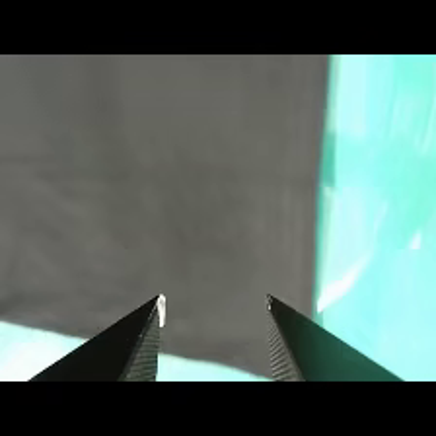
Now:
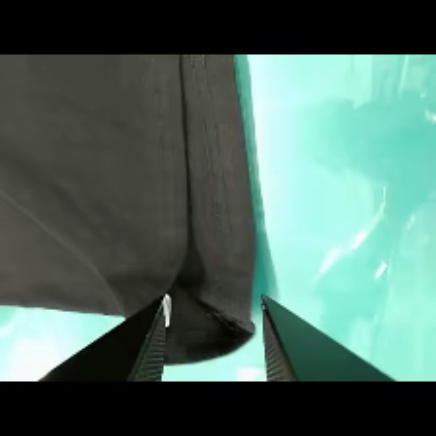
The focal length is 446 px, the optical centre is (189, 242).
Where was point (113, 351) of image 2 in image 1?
on the gripper
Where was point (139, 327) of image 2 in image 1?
on the gripper
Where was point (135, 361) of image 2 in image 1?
on the gripper
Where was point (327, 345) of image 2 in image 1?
on the gripper
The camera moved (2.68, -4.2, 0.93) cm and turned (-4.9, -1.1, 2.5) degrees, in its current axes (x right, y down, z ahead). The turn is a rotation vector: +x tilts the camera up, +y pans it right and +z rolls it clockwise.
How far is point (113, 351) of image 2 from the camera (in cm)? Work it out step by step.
Match in image 1: it moves with the camera, so can't triangulate
Depth ≈ 11.8 cm
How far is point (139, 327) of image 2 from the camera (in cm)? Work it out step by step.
Match in image 1: it moves with the camera, so can't triangulate
Depth ≈ 13.4 cm
